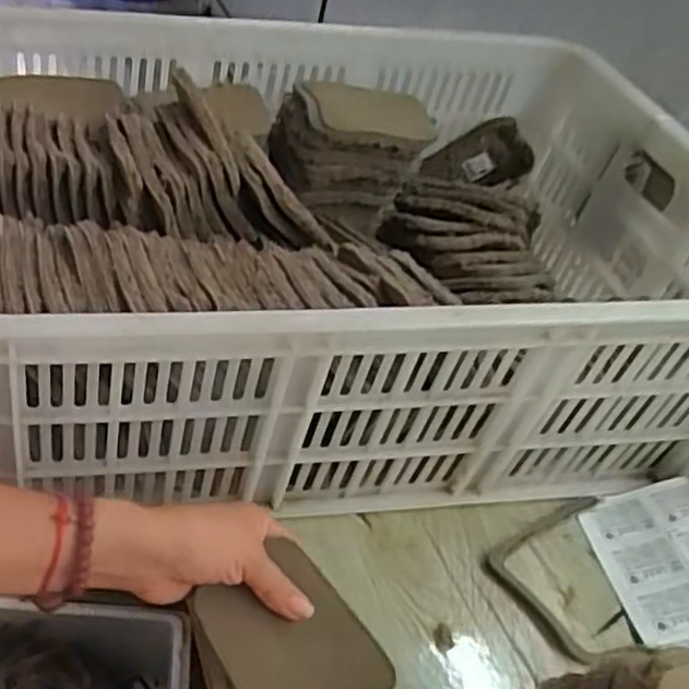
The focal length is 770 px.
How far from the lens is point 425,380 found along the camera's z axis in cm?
51.8

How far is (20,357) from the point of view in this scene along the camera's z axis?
1.256ft

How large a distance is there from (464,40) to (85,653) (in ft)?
2.63

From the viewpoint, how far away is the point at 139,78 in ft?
2.46

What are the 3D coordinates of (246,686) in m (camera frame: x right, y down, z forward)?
(-0.060, 0.206, 0.442)

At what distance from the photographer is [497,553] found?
60.0 cm

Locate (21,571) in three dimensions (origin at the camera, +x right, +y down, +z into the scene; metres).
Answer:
(-0.173, 0.122, 0.377)

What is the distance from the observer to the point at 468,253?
0.77m

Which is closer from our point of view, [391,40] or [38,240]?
[38,240]

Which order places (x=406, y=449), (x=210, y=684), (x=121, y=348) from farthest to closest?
1. (x=406, y=449)
2. (x=210, y=684)
3. (x=121, y=348)

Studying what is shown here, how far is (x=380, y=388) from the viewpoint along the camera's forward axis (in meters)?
0.51

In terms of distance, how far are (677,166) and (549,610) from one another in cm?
41.0

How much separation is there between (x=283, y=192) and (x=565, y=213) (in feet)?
1.30

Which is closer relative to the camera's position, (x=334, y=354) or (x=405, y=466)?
(x=334, y=354)

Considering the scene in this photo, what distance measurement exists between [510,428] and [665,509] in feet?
0.54

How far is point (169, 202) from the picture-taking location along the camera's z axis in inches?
20.86

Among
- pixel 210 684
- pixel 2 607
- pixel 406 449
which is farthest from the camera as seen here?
pixel 2 607

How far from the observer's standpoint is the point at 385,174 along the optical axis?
30.27 inches

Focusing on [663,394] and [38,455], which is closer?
[38,455]

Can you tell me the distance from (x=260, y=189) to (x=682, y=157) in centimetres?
38.2

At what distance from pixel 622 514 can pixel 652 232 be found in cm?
27.3

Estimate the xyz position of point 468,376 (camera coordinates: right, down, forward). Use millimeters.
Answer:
(74, 23, 529)

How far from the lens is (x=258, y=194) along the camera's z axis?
60.2cm
